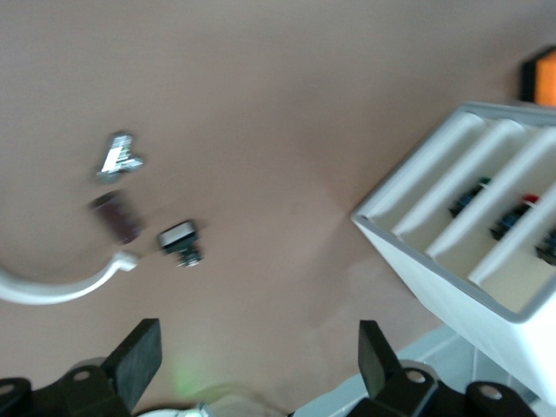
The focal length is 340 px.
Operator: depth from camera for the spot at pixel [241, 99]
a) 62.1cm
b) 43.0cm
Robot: b)
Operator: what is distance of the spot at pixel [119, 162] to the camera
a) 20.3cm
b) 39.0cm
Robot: b)
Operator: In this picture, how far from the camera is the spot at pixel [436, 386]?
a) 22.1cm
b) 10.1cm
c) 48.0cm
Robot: b)
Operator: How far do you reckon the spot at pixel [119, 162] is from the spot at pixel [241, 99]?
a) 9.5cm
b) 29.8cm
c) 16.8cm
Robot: c)
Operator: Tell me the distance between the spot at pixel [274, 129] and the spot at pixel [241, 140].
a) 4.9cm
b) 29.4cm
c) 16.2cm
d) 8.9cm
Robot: a)
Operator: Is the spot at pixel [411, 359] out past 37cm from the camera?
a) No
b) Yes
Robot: b)
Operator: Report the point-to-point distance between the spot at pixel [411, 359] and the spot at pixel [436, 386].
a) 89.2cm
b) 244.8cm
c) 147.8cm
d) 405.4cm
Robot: a)
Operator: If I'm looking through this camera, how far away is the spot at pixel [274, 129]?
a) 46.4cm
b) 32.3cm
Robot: a)
